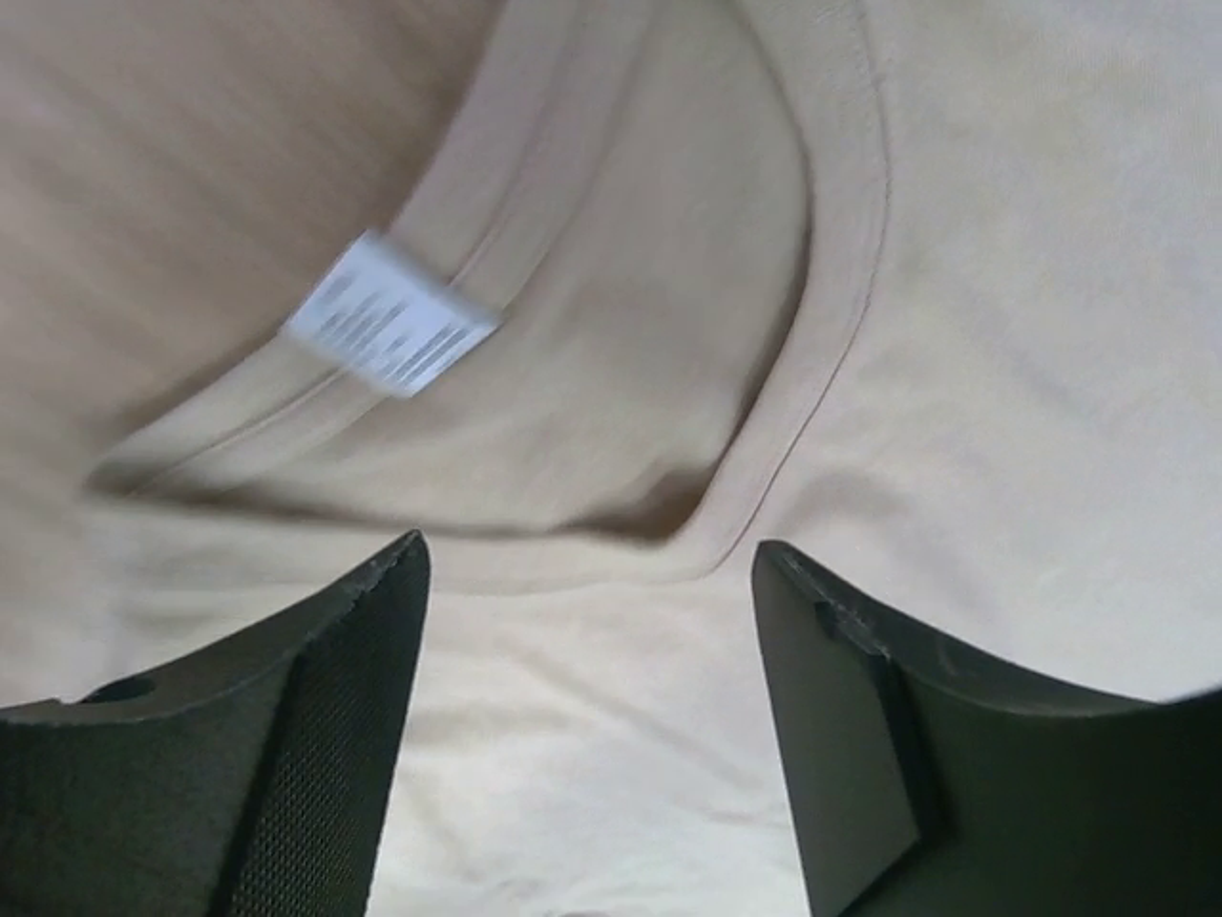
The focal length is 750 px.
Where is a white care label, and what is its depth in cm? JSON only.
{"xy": [379, 316], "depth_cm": 14.9}
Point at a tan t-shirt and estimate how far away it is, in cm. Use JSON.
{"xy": [850, 277], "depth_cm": 16.7}
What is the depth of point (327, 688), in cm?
9.4
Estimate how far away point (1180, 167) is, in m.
0.165
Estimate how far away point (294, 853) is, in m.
0.084
